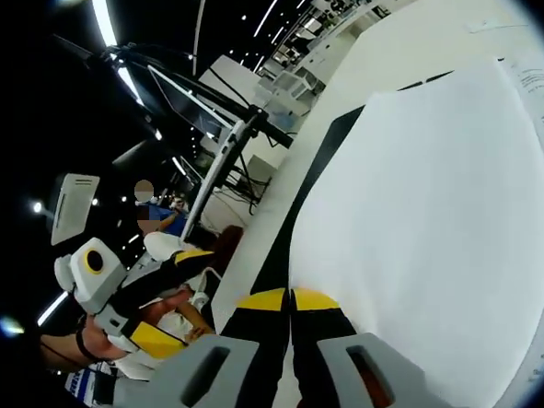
Tell me how far into the scene point x=416, y=297 sits, measured from the camera. Tell me briefly.
The distance from the camera to point x=416, y=297 is 0.076m.
Would you say point x=430, y=92 or point x=309, y=148 is farther from the camera? Tell me briefly.
Out of point x=430, y=92 and point x=309, y=148, the one further from the camera is point x=309, y=148.
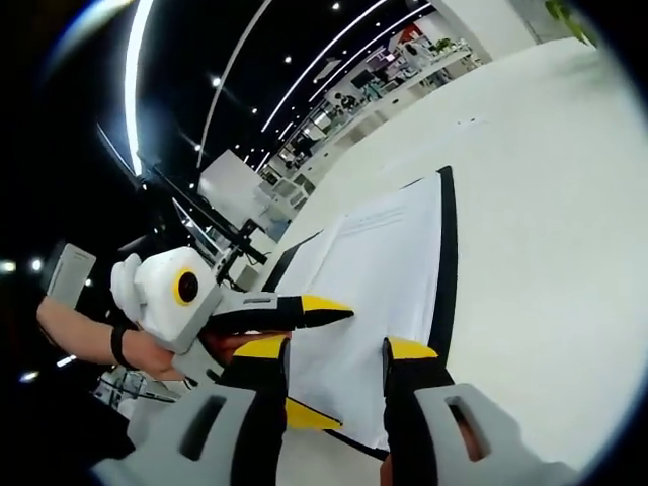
Tell me how far into the scene point x=398, y=111 sits, measured from the camera. Tell me briefly.
The distance from the camera to point x=398, y=111 is 1.824m.
Would you say point x=510, y=221 or point x=481, y=203 is farther from the camera? Tell me briefly.
Out of point x=510, y=221 and point x=481, y=203, the one further from the camera is point x=481, y=203.
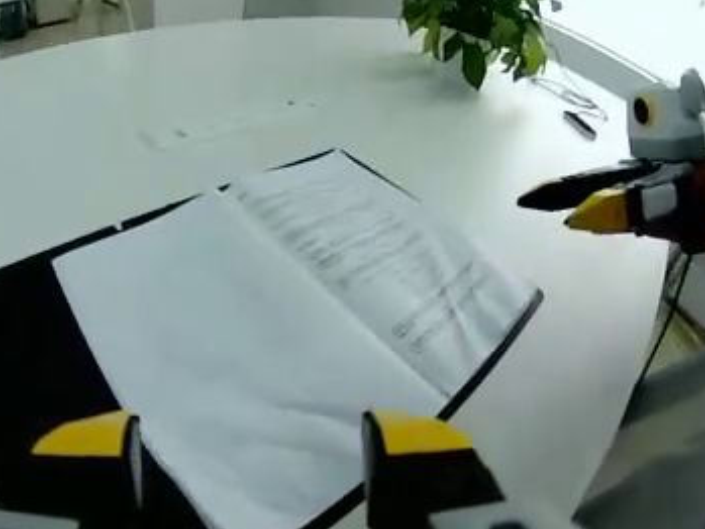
Tell me how far into the scene point x=526, y=251 sits, measured from the camera. Tell me briefly.
The distance from the camera to point x=526, y=251 is 0.481m.
Would you say point x=277, y=223 or point x=130, y=27 is farther from the camera? Tell me briefly.
Out of point x=277, y=223 and point x=130, y=27, the one further from the camera is point x=130, y=27.
